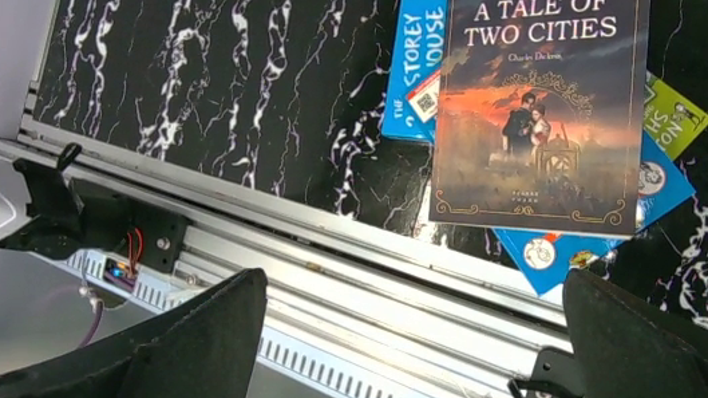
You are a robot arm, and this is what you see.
Question: Would the dark book at (542, 75) appear on the left or right if this photo were shown unmirrored?
A: right
B: left
Answer: A: right

Question: Suppose a half-photo thumbnail must exclude the dark book at (542, 75). Which half, right or left, should it show?
A: right
B: left
Answer: B: left

